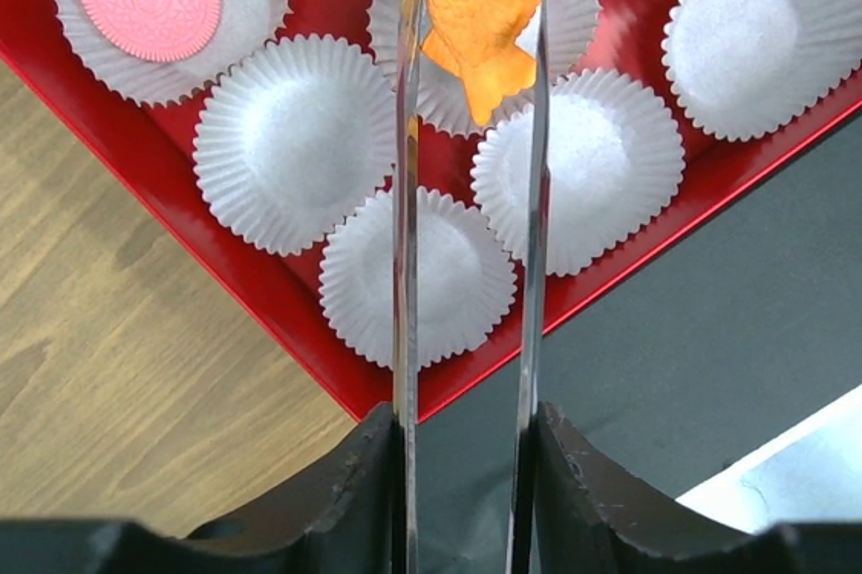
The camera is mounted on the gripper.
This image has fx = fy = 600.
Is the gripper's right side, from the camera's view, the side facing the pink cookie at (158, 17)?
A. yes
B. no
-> B
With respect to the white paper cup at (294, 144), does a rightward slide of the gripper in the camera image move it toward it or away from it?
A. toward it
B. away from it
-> B
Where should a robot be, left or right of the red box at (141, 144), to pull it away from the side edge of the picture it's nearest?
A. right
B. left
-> A
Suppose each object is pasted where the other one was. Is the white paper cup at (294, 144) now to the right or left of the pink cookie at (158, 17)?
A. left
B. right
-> A
